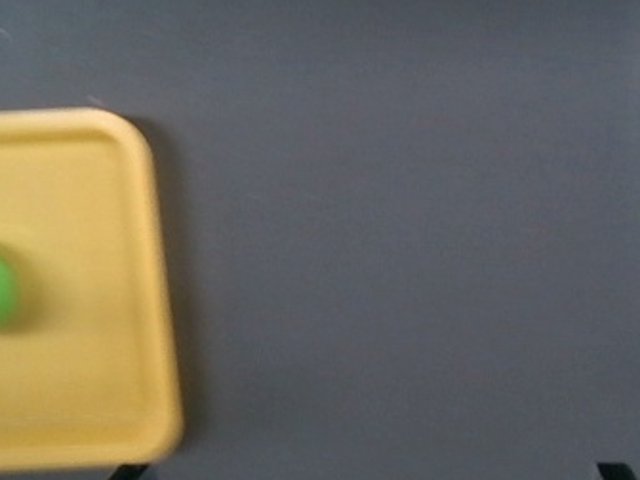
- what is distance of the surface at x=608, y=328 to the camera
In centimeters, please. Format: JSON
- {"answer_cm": 56}
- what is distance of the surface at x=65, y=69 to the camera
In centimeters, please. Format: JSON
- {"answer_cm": 56}
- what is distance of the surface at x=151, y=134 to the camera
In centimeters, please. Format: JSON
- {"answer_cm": 56}
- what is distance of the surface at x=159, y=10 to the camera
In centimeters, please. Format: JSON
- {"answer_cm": 55}
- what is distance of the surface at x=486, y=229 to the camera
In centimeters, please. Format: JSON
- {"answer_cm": 55}
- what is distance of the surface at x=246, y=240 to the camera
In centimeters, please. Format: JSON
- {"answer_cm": 57}
